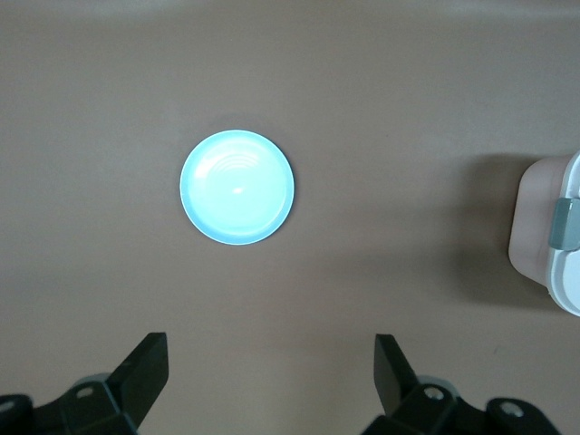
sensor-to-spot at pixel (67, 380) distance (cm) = 62.9
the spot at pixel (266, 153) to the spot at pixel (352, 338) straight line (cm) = 34.8
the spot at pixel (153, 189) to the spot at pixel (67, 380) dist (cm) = 38.4
